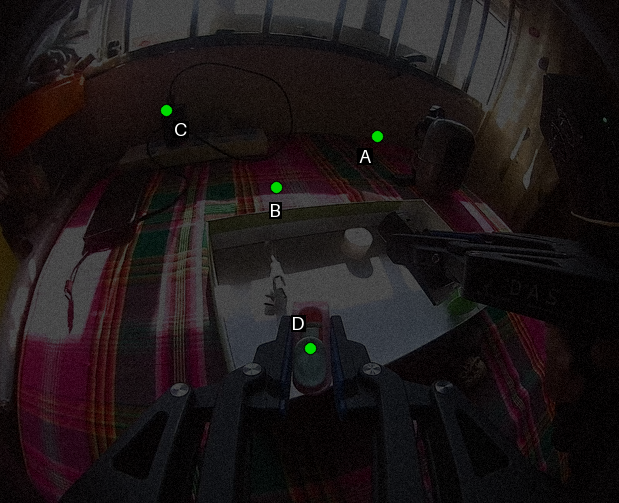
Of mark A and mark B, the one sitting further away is mark A.
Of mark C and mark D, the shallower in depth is mark D.
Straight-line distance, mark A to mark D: 56 centimeters.
